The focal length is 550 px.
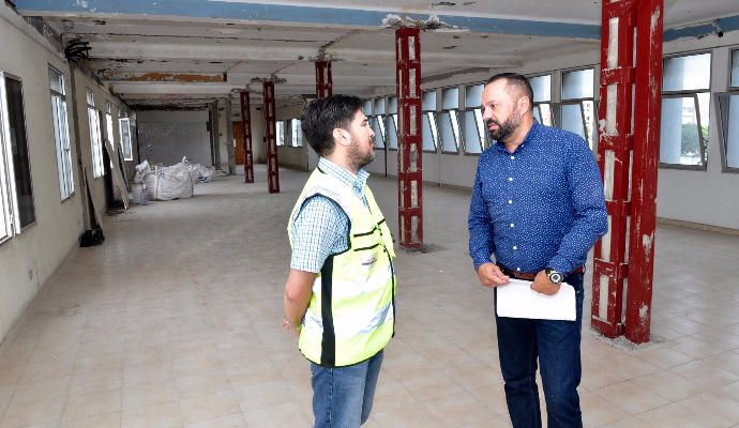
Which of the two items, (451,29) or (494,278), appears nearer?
(494,278)

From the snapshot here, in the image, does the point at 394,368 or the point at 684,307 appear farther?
the point at 684,307

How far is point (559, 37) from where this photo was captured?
757 cm

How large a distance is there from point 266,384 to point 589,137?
27.3 feet

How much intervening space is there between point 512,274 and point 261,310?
2.98 m

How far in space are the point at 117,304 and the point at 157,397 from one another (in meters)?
2.13

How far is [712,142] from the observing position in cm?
766

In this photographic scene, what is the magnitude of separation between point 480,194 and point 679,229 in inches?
277

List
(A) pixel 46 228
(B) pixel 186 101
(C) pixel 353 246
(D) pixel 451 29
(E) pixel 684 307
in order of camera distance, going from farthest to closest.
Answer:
(B) pixel 186 101 > (D) pixel 451 29 > (A) pixel 46 228 > (E) pixel 684 307 > (C) pixel 353 246

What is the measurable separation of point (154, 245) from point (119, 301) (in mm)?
2657

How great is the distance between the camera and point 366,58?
31.6ft

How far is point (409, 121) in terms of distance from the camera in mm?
6727

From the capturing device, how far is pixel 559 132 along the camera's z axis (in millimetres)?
2057

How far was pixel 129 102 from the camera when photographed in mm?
20234

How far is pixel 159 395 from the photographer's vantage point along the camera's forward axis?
3176 mm

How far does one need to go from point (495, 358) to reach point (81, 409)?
2449mm

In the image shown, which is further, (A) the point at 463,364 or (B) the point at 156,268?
(B) the point at 156,268

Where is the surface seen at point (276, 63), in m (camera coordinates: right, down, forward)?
(-1.80, -2.92, 10.73)

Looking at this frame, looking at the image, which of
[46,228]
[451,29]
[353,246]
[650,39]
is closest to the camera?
[353,246]

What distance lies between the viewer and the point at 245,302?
494 cm

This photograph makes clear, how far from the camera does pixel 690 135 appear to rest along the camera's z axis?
808 cm

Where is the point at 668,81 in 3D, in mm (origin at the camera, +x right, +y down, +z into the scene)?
(4502, -1989, 8328)

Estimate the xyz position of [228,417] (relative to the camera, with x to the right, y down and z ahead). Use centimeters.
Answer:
(-74, 107, 289)
